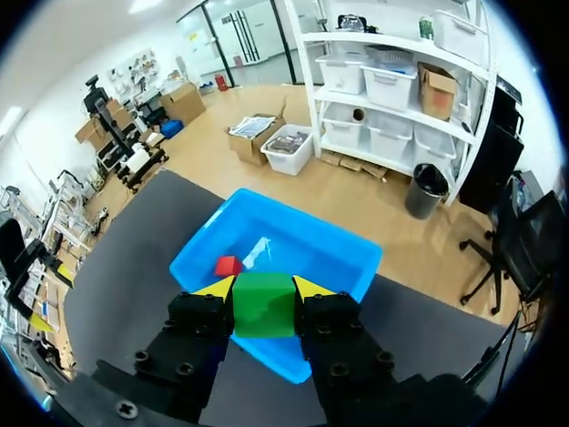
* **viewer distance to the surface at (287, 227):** 0.287m
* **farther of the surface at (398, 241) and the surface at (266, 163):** the surface at (266, 163)
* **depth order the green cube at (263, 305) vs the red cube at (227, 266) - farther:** the red cube
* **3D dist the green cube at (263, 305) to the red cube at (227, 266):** 0.180m
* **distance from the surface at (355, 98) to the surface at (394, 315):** 1.097m
